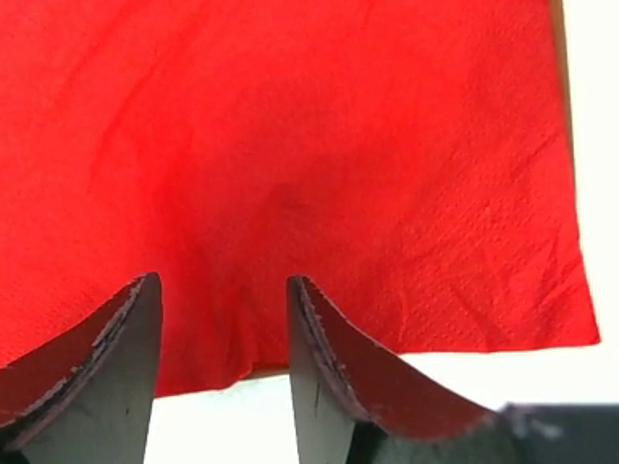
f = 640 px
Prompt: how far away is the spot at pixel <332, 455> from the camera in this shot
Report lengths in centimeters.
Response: 7.3 cm.

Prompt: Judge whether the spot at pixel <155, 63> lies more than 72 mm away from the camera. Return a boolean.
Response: True

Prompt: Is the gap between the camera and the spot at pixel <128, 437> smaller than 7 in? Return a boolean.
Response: True

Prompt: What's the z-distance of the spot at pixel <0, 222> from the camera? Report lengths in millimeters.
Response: 179 mm.

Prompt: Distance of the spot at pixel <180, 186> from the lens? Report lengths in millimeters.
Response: 177 mm.

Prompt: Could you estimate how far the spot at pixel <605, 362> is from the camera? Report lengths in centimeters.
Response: 24.3 cm.

